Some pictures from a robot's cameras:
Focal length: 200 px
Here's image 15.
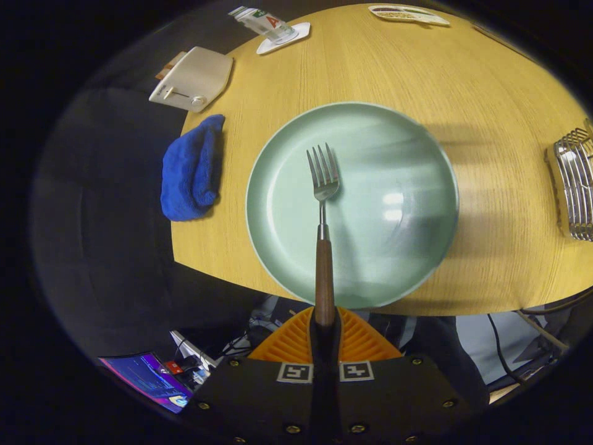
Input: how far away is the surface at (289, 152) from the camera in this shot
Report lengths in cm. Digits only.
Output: 21.0
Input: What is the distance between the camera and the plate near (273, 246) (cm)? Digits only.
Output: 22.7
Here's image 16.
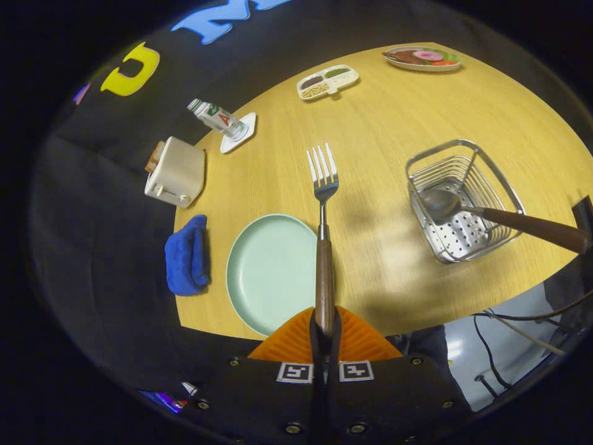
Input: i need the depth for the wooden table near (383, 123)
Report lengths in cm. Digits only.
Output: 27.2
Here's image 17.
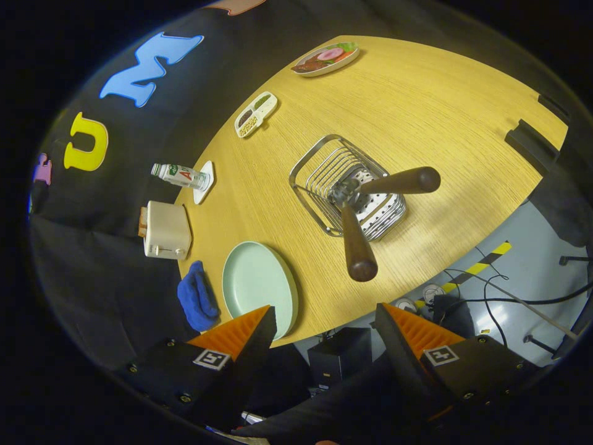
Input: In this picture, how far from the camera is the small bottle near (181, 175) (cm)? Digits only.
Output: 51.2
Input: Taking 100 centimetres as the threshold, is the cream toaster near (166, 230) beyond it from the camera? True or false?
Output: False
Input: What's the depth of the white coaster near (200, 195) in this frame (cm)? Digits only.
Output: 59.2
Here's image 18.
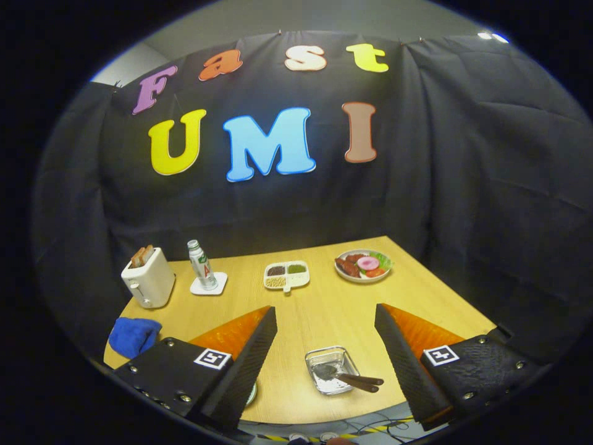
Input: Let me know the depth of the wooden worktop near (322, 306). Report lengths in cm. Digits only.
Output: 51.0
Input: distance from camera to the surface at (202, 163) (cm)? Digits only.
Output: 71.0
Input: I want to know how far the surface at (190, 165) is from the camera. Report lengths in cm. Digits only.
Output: 70.5
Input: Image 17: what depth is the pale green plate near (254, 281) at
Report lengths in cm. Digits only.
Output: 35.8
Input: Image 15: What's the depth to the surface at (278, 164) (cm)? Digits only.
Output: 21.9
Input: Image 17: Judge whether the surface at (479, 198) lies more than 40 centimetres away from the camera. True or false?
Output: False
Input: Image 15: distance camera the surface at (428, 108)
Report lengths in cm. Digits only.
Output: 13.4
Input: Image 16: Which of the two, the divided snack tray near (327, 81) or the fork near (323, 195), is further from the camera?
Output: divided snack tray
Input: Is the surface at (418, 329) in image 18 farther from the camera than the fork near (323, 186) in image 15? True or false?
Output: False
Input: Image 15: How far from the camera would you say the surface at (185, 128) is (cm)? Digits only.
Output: 44.1
